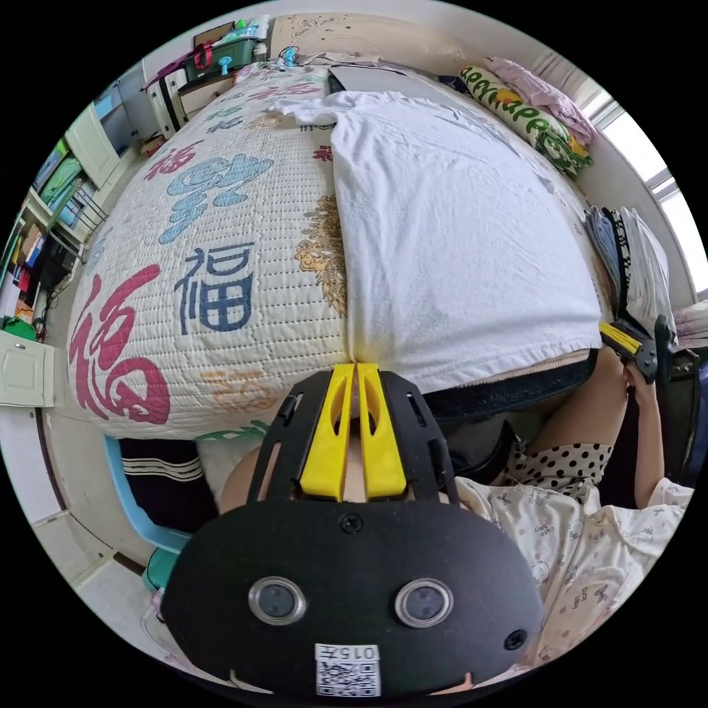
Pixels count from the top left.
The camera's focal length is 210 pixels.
(1) If you stretched a string from the spot at pixel (234, 304) straight to the white short sleeve at (457, 221), how long would it be, in centimetres?
Solution: 38.3 centimeters
(2) How far is the white short sleeve at (457, 221) from me, looking through this camera, in centimetres?
Solution: 29.1 centimeters
(3) Distance of the spot at pixel (251, 338) from the lens, in centimetres?
Solution: 24.7 centimeters
(4) Give an estimate of the distance between the spot at pixel (428, 372) and the spot at pixel (531, 257). (in centimetres)
Solution: 36.0 centimeters
(5) The spot at pixel (326, 188) is further than the spot at pixel (279, 277) by how much, in centimetres?
Solution: 4.6 centimeters
(6) Please tell me the depth of the spot at pixel (428, 372) as seen from the camera. (in centimetres)
Solution: 27.1 centimeters
(7) Along the viewing direction, how far away is the spot at pixel (457, 381), in centimetres?
Solution: 28.6 centimeters
(8) Is the spot at pixel (531, 257) nearer to the point the photo was taken from than the spot at pixel (234, 304)?
Solution: no
